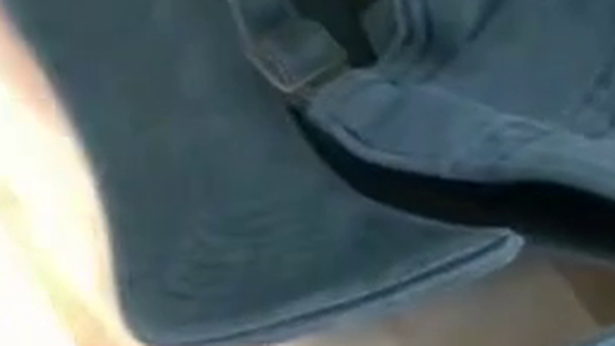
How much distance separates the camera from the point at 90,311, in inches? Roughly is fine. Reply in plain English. The camera sees the point at 90,311 at a depth of 11 in.
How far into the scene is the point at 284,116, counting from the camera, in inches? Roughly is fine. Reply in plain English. In this image, the depth of the point at 284,116 is roughly 8 in.
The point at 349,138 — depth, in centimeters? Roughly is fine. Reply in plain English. Seen from the camera, the point at 349,138 lies at a depth of 19 cm.
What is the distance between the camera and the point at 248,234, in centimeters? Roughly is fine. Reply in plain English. Relative to the camera, the point at 248,234 sits at a depth of 21 cm.
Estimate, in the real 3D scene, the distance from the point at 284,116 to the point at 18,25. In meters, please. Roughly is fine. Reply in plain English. Between the point at 284,116 and the point at 18,25, the distance is 0.09 m.
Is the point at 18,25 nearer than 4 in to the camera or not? No
